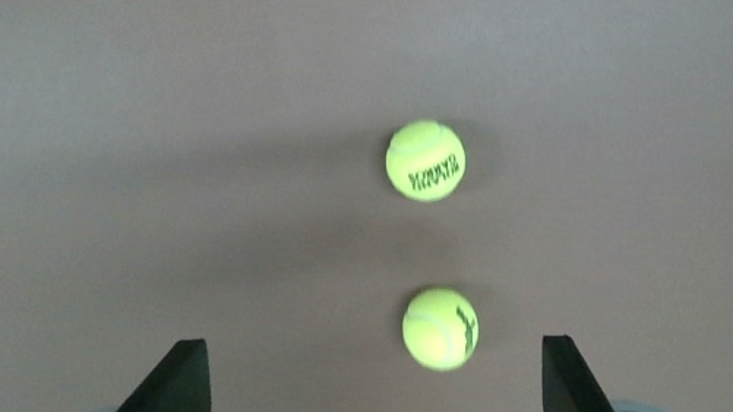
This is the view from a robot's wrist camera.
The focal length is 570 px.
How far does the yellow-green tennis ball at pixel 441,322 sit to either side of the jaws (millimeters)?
38 mm right
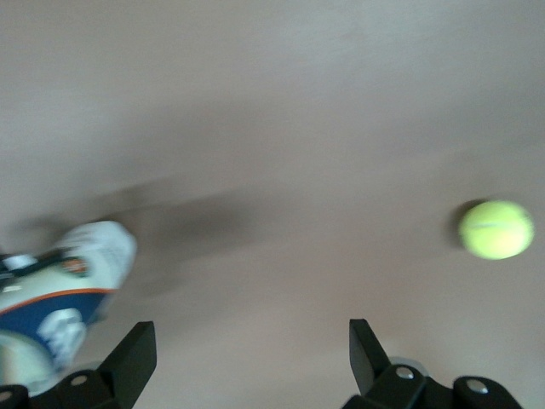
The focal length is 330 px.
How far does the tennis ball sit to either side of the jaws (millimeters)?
265 mm right
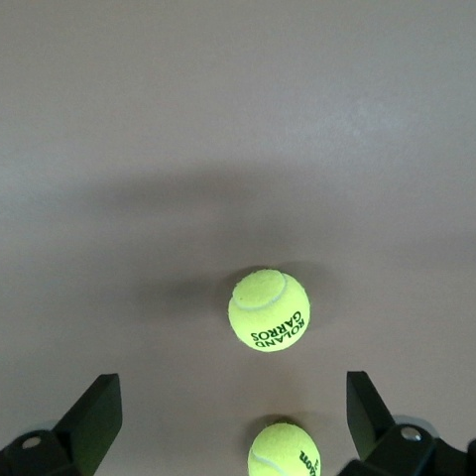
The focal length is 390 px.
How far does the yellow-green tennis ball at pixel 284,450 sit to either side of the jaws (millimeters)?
34 mm right
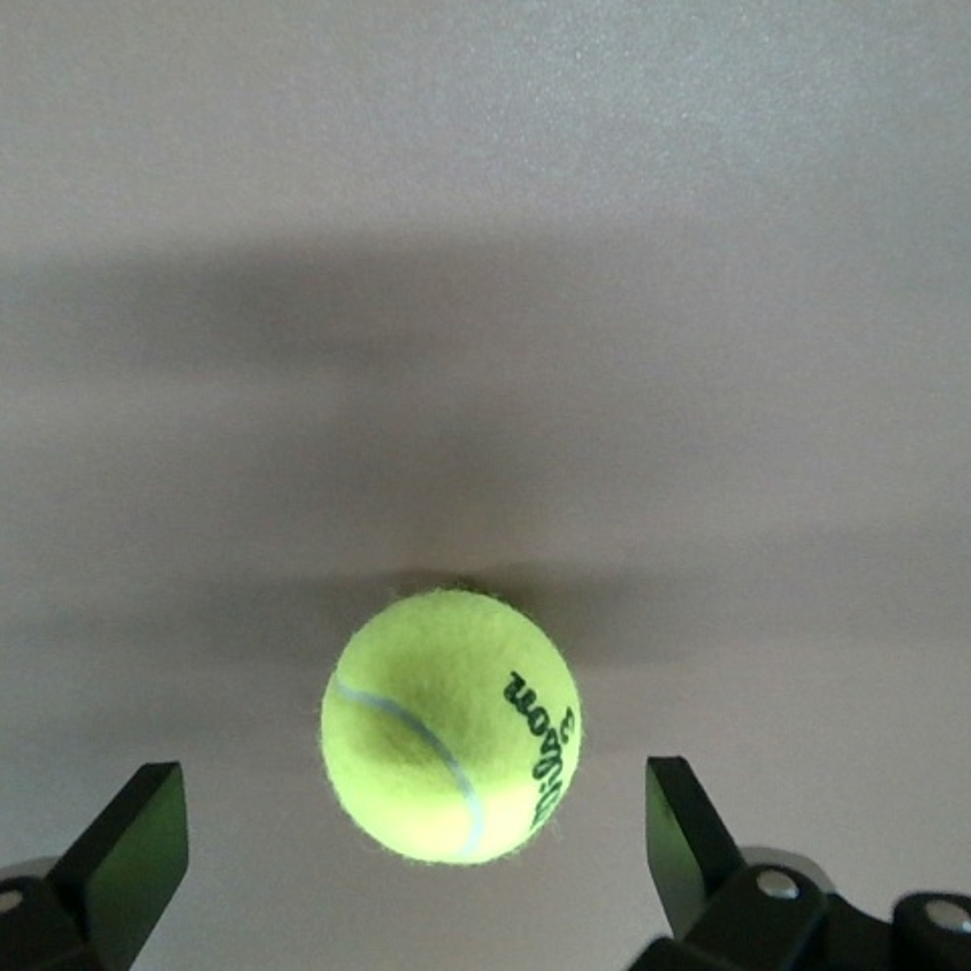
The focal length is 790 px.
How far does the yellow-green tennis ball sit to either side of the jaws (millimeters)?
7 mm right
